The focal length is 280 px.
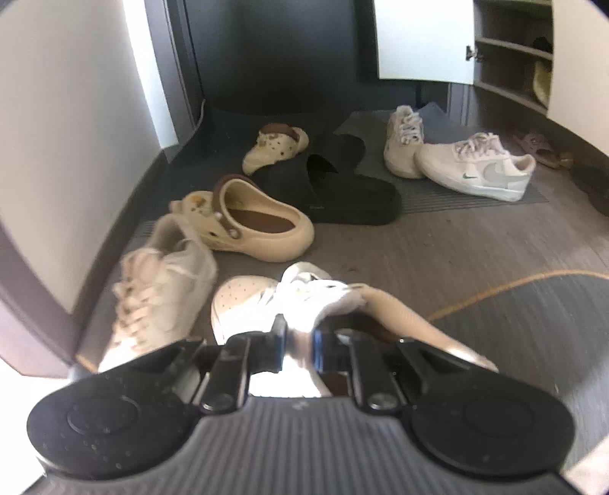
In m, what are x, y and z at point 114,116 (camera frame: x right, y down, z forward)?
(-0.470, -0.329, 0.512)

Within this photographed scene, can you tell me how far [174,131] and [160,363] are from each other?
3.051ft

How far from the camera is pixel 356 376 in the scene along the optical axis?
0.231ft

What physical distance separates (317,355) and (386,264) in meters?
0.330

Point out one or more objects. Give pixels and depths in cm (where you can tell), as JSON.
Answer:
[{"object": "white sneaker", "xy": [266, 300]}, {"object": "mate", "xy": [160, 289], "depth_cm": 28.6}, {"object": "floor", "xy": [437, 259], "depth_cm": 40.5}]

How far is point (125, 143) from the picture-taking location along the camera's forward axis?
57.2 cm

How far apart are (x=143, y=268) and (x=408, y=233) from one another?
402mm

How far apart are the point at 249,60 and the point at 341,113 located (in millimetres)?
409

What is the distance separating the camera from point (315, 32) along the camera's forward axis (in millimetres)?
802

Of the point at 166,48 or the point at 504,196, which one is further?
the point at 166,48

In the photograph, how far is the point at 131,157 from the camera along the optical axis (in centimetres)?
59.9

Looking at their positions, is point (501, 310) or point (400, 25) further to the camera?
point (400, 25)

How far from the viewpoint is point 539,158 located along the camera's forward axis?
0.641 metres

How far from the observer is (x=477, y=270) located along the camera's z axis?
37.8cm

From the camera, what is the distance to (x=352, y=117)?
95.4 centimetres

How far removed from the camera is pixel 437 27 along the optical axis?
632mm

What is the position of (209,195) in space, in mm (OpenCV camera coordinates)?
(-174, -101, 480)

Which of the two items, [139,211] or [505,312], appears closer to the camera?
[505,312]
